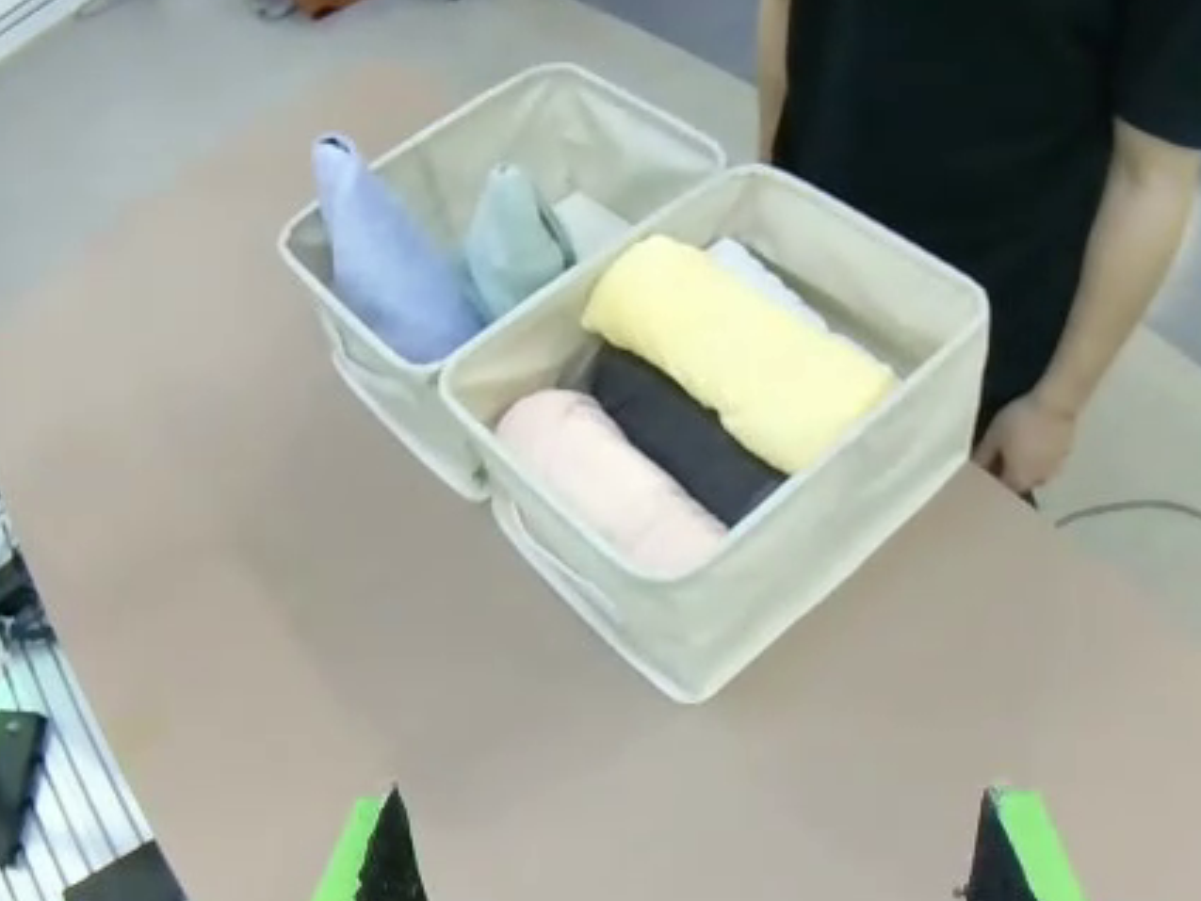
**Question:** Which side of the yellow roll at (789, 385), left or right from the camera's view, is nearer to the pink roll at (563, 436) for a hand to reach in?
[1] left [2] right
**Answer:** 1

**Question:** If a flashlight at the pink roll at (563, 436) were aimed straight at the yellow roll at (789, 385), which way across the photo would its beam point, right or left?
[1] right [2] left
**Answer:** 1

